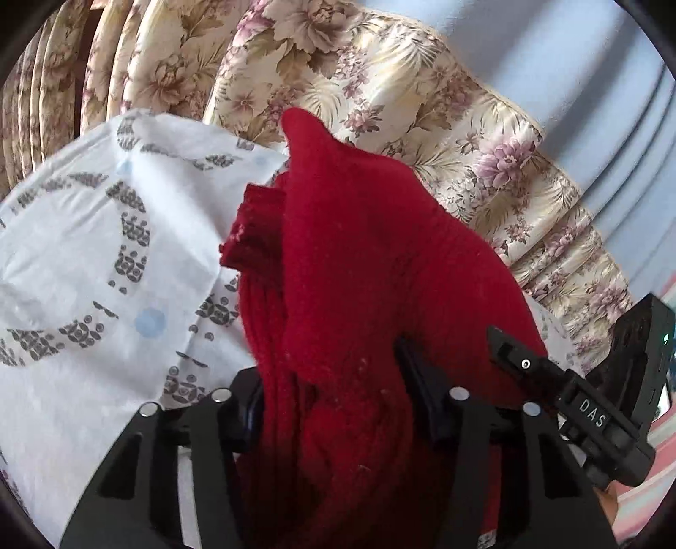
(1) Checking: how far is point column 505, row 135 from my camera right now?
(a) 112 mm
(b) 331 mm
(c) 193 mm
(d) 569 mm
Solution: b
(2) Checking: how far is point column 398, row 89 from my camera right now?
(a) 302 mm
(b) 606 mm
Solution: a
(3) Checking: how far is point column 219, row 386 from my camera right now?
(a) 53 mm
(b) 108 mm
Solution: b
(4) Checking: how far is point column 422, row 390 from my camera right now?
(a) 43 mm
(b) 23 mm
(c) 82 mm
Solution: c
